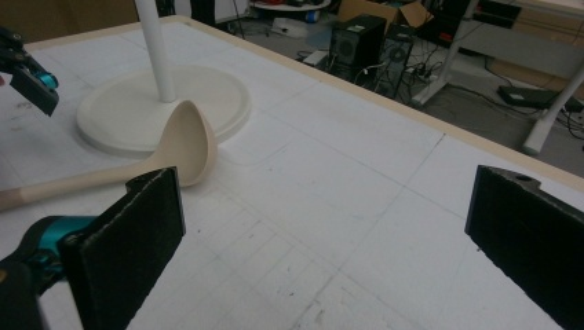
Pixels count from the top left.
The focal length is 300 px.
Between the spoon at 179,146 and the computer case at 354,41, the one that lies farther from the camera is the computer case.
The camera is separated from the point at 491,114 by 1.728 m.
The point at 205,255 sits 0.236 m from the camera.
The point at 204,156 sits 0.268 m from the camera.
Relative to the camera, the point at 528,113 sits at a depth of 1.765 m.
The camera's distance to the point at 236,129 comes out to 0.357 m.
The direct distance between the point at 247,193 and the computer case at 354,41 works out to 1.529 m.
